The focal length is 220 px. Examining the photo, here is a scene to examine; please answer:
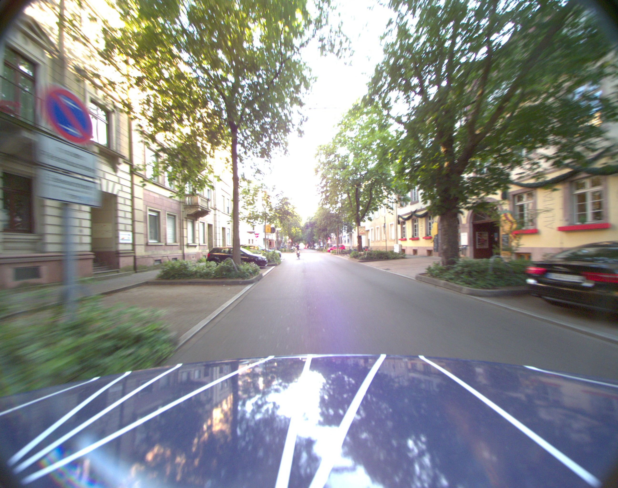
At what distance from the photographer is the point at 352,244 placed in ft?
165

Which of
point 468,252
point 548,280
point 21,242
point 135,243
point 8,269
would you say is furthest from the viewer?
point 468,252

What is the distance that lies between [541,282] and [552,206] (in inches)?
336

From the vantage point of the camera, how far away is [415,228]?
2189 cm

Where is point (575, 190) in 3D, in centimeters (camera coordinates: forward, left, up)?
(906, -1107, 232)

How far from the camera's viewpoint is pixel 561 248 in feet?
30.8

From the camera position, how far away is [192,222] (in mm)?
16915

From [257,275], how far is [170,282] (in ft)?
11.6

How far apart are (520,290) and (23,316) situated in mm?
9825

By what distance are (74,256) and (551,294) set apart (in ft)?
45.4

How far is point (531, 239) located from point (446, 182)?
23.0 ft

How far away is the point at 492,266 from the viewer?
6.95 metres

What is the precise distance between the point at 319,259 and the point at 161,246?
13991 millimetres

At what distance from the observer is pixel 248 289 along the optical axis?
8.41 metres

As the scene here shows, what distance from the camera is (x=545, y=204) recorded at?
9966 mm

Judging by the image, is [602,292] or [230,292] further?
[230,292]

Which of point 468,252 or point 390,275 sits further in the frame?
point 468,252

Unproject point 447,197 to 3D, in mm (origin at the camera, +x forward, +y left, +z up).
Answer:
(7536, -4759, 1695)

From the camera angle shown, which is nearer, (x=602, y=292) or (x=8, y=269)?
(x=602, y=292)

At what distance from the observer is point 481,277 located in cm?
671

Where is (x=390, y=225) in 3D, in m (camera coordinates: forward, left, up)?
(27.48, -10.11, 2.63)

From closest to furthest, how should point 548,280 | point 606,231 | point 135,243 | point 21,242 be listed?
point 548,280 → point 21,242 → point 606,231 → point 135,243

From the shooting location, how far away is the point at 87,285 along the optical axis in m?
8.27
